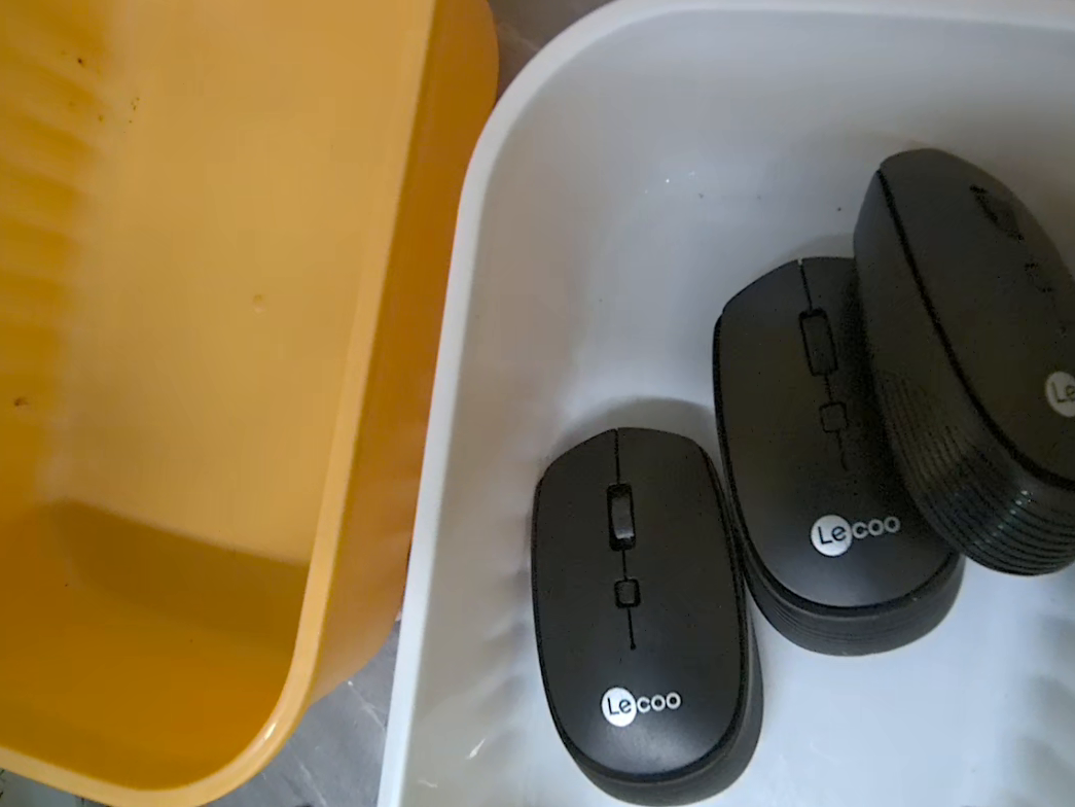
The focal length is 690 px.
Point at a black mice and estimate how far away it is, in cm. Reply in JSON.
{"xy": [636, 586], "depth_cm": 18.2}
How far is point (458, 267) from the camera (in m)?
0.151
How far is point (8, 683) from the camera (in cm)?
19.4
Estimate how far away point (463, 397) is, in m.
0.155
